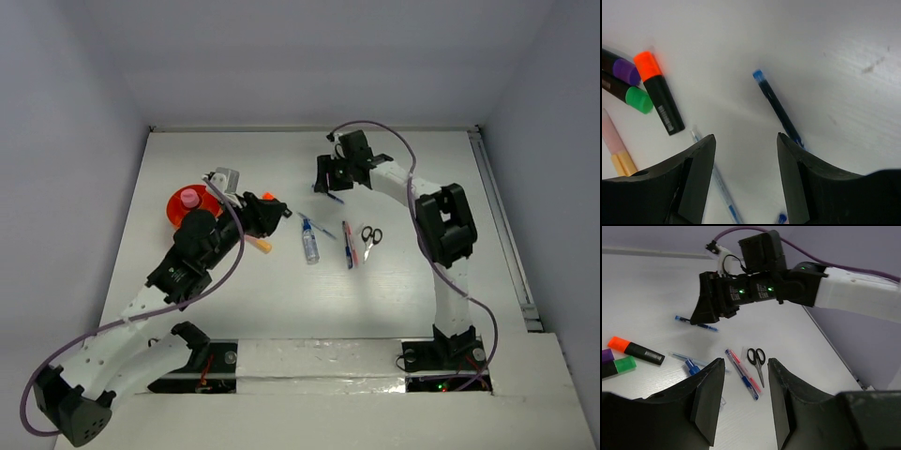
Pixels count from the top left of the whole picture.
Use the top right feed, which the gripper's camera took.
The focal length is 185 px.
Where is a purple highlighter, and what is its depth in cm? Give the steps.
Position in the image: (620, 70)
Edge pixels: (615, 76), (624, 58)
Apparent size = √((624 − 615)² + (76 − 58)²) = 20 px
Physical size ≈ 2.7 cm
Distance = focal length × physical size ÷ apparent size = 185 × 2.7 ÷ 20 = 25.0 cm
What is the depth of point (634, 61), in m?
0.222
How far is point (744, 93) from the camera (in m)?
0.194
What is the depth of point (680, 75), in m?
0.220
